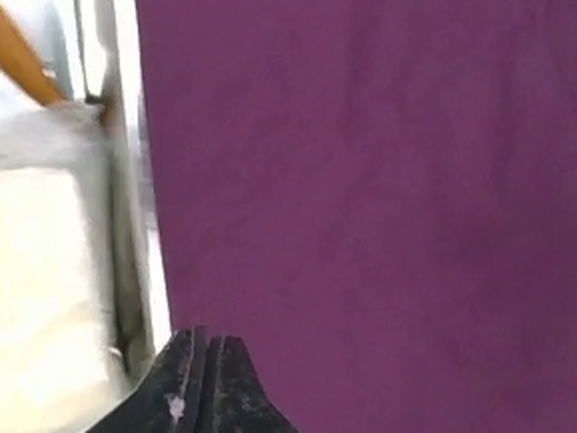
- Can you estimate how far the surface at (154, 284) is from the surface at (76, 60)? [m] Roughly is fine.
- Around 0.08 m
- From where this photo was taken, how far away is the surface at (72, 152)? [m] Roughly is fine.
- Around 0.27 m
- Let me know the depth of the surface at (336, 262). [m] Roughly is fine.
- Around 0.35 m
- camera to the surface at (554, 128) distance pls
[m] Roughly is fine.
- Around 0.40 m
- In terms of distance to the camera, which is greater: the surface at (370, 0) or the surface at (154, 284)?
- The surface at (370, 0)
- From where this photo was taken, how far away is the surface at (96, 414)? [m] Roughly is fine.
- Around 0.26 m
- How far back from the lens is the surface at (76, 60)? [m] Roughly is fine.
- Around 0.27 m
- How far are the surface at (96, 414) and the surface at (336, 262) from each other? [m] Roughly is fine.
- Around 0.13 m
